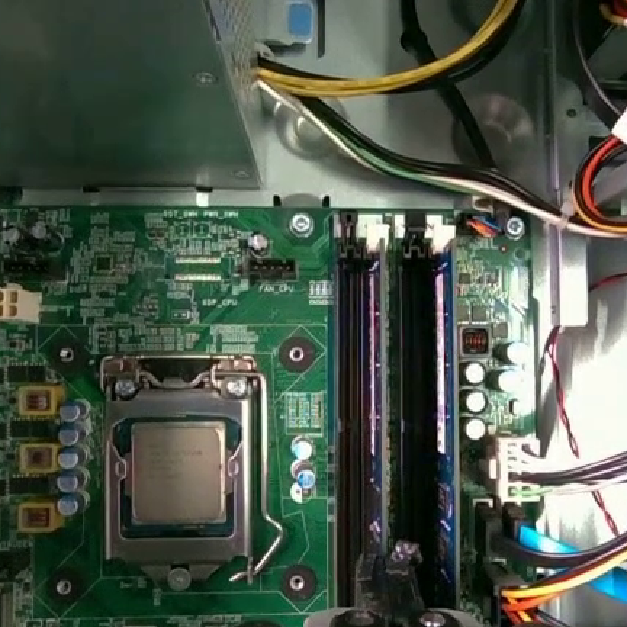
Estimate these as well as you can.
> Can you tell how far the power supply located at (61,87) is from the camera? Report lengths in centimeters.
around 13.0 cm
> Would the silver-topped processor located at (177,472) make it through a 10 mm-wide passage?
no
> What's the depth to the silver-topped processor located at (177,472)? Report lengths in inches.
around 7.2 in
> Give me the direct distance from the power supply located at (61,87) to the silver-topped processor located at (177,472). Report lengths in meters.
around 0.112 m
